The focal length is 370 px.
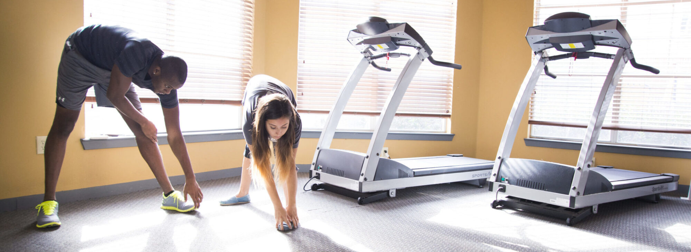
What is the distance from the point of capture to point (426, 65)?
12.8 feet

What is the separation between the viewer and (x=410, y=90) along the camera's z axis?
3881 mm

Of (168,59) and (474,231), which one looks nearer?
(168,59)

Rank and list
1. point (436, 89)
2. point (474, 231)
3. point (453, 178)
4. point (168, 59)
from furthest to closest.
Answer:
1. point (436, 89)
2. point (453, 178)
3. point (474, 231)
4. point (168, 59)

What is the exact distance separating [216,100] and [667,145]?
4110 millimetres

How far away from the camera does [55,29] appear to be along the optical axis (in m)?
2.33

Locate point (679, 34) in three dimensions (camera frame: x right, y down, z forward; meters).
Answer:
(2.97, -0.82, 3.27)

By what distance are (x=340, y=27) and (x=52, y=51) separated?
2.33 m

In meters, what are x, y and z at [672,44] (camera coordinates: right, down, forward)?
(2.93, -0.73, 3.29)

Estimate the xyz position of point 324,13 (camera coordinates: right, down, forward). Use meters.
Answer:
(-0.21, -1.12, 3.67)

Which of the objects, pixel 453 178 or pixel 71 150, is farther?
pixel 453 178

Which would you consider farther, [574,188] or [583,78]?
[583,78]

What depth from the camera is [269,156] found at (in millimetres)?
1716

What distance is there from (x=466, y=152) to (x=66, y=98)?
3.54 metres

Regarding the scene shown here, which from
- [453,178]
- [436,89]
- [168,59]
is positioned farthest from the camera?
[436,89]

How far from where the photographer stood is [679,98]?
3.29 m

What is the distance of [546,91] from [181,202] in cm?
345

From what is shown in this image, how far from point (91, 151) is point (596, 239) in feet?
10.5

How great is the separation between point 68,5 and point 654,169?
15.8ft

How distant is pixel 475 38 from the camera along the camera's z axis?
395 cm

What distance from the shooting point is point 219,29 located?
3.24m

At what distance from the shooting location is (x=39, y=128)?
231 cm

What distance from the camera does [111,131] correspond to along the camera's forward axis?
109 inches
